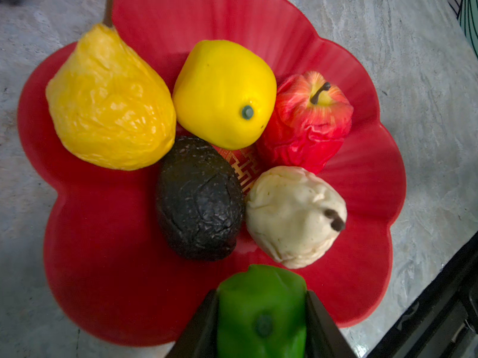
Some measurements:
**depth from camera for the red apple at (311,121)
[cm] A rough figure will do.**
Looks like 13 cm.

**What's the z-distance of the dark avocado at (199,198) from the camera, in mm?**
Maybe 110 mm.

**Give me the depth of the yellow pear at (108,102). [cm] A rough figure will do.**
The camera is 9 cm from the yellow pear at (108,102).

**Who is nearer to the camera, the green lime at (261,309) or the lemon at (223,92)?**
Should be the green lime.

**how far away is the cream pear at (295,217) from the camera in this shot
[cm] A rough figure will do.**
Estimated at 10 cm.

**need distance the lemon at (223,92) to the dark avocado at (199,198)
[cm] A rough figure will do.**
Close to 6 cm.

